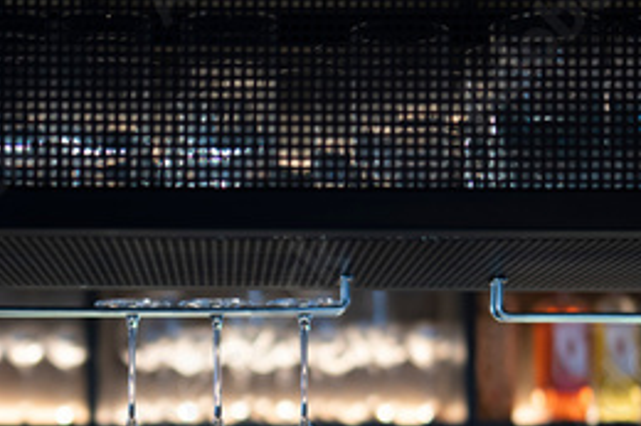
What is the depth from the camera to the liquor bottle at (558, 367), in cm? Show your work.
Opposite edges: (562, 297), (566, 421)
Physical size across the line of sight ≈ 23.1 cm
Size in pixels = √((566 − 562)² + (421 − 297)²) = 124 px
Focal length ≈ 1280 px
Distance from the camera = focal length × physical size / size in pixels = 1280 × 23.1 / 124 = 238.5 cm
